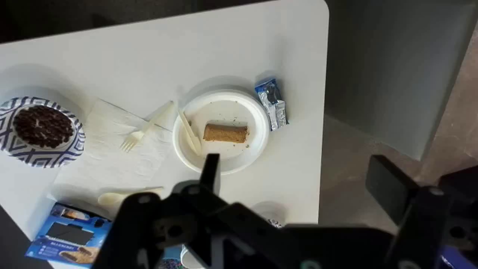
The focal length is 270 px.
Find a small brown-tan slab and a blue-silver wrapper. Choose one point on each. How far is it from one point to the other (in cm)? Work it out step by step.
Small brown-tan slab: pixel (226, 133), depth ≈ 61.7 cm
Blue-silver wrapper: pixel (272, 103), depth ≈ 59.1 cm
Offset across the image ≈ 12.0 cm
Depth offset = 61.7 − 59.1 = 2.6 cm
Distance = √(offset across the image² + depth offset²) = √(12.0² + 2.6²) = 12.3 cm
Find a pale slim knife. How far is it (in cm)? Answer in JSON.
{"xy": [189, 132], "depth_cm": 59.3}
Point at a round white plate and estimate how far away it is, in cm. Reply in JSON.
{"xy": [263, 143], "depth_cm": 65.2}
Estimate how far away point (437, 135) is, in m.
1.82
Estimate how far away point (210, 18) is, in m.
0.50
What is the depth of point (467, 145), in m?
1.94
